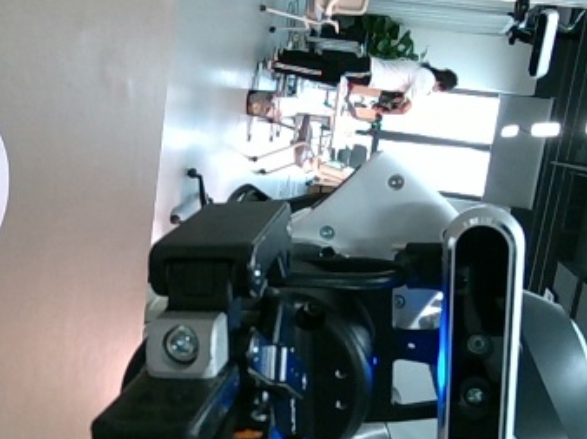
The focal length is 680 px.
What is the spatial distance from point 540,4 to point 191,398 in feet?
4.153

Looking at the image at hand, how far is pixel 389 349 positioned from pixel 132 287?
1288 millimetres

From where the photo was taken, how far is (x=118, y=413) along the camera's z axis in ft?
0.412

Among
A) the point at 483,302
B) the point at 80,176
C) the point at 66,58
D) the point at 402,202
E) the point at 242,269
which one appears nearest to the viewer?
the point at 242,269

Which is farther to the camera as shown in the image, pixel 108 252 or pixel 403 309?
pixel 108 252

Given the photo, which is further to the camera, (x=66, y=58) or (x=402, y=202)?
(x=66, y=58)

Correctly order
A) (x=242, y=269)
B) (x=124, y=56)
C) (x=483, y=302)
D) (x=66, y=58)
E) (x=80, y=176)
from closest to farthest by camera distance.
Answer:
(x=242, y=269) → (x=483, y=302) → (x=66, y=58) → (x=80, y=176) → (x=124, y=56)

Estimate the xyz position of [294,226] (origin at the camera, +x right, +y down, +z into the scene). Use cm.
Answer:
(0.0, 0.3, 27.7)

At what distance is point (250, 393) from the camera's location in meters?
0.154

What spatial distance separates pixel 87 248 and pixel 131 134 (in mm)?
272

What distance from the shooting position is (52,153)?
104.1 centimetres

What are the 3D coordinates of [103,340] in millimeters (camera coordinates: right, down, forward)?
(-388, 248, 1335)

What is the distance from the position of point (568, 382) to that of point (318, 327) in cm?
18.1

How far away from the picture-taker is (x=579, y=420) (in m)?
0.349

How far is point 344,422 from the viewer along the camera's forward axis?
0.745ft

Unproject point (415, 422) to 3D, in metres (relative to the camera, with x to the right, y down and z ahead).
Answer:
(0.052, 0.087, 0.284)

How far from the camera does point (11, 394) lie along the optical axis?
3.228 ft

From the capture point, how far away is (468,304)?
224mm

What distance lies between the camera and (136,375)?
0.517ft

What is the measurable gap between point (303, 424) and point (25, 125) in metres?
0.845

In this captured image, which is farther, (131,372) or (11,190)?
(11,190)

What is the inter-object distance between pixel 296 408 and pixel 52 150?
919 mm

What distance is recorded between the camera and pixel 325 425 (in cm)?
22.9
